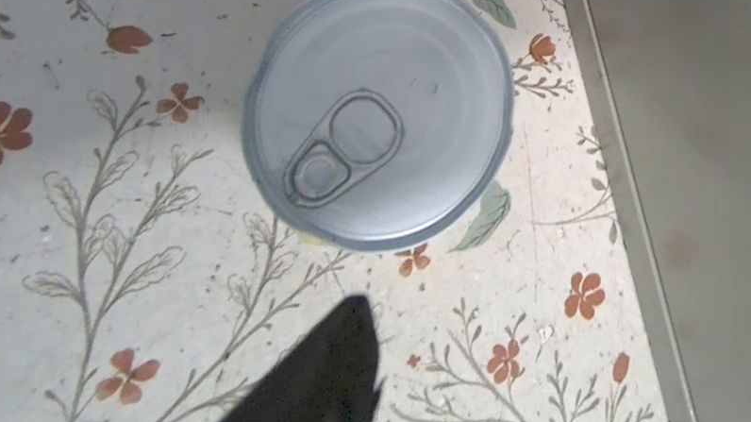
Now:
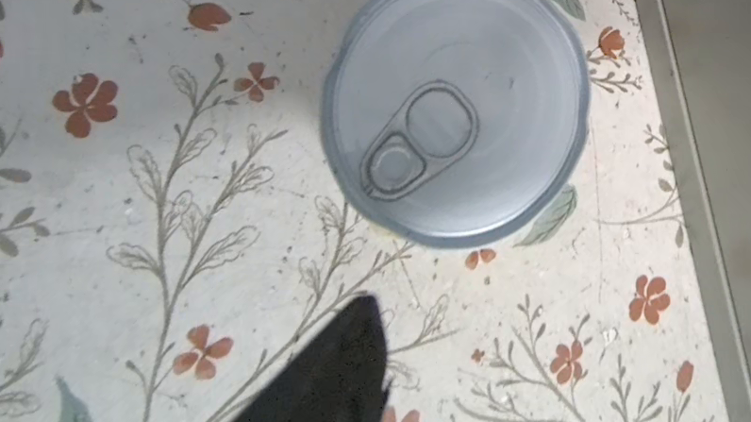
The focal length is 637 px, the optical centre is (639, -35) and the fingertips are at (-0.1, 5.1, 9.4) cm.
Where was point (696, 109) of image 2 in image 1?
[625, 108]
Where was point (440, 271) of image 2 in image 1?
[373, 280]
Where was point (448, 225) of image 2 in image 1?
[376, 228]
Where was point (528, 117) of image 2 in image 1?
[454, 120]
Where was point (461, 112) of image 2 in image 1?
[386, 118]
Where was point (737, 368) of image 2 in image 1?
[670, 356]
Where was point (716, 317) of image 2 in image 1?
[649, 308]
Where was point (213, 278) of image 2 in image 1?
[137, 301]
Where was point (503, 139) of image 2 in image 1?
[429, 142]
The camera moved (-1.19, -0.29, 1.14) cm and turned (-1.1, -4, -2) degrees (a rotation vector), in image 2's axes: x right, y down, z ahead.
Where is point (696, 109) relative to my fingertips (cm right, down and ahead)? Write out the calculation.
In image 1: (625, 108)
Lens distortion: small
Corrected for the turn = (625, 108) rotated by (1.1, 4, 2) degrees = (665, 95)
Shift in x = 665 - 696 = -31 px
Pixels from centre = 665 - 639 = 26 px
Depth = (focal length * move right - pixels from centre * move ahead) / shift = (637 * (-1.19) - 26 * 1.14) / (-31) = (-758.03 - 29.64) / (-31) = -787.67 / (-31) = 25.4 cm
Right of the camera ~ 2.3 cm
Down from the camera ~ 5.3 cm
From the fingertips = (right, down, depth) - fingertips = (2.3, 5.3, 25.4) - (-0.1, 5.1, 9.4) = (2.4, 0.2, 16.0) cm
If I closed now, would that point be between the fingertips? no
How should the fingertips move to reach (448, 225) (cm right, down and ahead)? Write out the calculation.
In image 1: (376, 228)
Lens distortion: small
Corrected for the turn = (376, 228) rotated by (1.1, 4, 2) degrees = (420, 199)
Shift in x = 420 - 448 = -28 px
Pixels from centre = 420 - 639 = -219 px
Depth = (focal length * move right - pixels from centre * move ahead) / shift = (637 * (-1.19) - (-219) * 1.14) / (-28) = (-758.03 - (-249.66)) / (-28) = -508.37 / (-28) = 18.2 cm
Right of the camera ~ -5.4 cm
Down from the camera ~ 6.9 cm
From the fingertips = (right, down, depth) - fingertips = (-5.4, 6.9, 18.2) - (-0.1, 5.1, 9.4) = (-5.3, 1.8, 8.8) cm
If I closed now, would that point be between the fingertips? no
